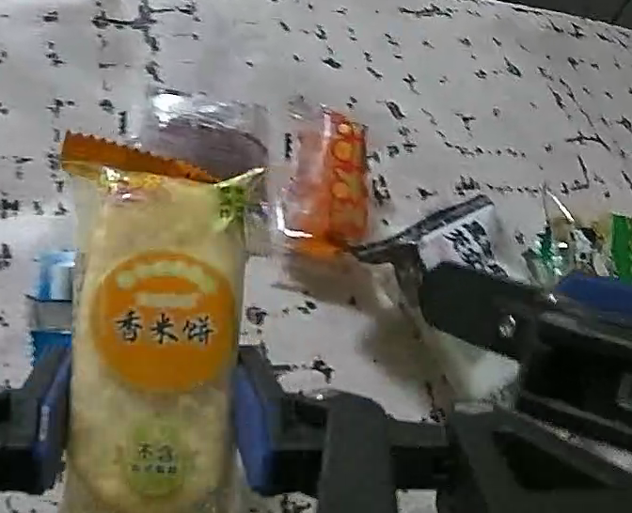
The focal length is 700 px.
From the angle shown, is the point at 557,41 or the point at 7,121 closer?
the point at 7,121

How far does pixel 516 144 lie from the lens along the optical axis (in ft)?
1.009

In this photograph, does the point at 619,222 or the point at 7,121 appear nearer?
the point at 7,121

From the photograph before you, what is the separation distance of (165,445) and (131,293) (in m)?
0.031

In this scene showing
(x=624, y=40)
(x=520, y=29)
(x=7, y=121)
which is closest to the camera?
(x=7, y=121)

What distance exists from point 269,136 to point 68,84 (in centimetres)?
7.7

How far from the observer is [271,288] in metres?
0.230

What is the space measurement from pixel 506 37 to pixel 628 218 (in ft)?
0.398

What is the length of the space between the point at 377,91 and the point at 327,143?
6.2 cm

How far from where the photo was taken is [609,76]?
14.48 inches

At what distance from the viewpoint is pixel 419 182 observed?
275 millimetres

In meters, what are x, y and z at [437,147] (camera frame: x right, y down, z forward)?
(0.051, -0.044, 0.285)

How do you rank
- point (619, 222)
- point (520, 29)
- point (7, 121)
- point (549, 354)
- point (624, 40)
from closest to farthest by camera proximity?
point (549, 354) < point (7, 121) < point (619, 222) < point (520, 29) < point (624, 40)

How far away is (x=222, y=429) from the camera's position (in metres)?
0.134

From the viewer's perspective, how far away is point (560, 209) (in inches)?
11.54

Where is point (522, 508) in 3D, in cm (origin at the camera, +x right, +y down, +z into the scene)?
(2.4, 2.8, 7.4)

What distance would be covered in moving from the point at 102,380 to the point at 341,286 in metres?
0.122

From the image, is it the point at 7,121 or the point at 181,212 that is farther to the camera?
the point at 7,121

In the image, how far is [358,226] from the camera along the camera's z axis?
0.233 metres

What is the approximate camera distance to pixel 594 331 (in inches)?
4.77

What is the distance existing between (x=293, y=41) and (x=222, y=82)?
0.042 m

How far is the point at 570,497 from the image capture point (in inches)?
2.96

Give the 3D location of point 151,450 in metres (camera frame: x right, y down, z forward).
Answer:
(-0.030, 0.038, 0.128)
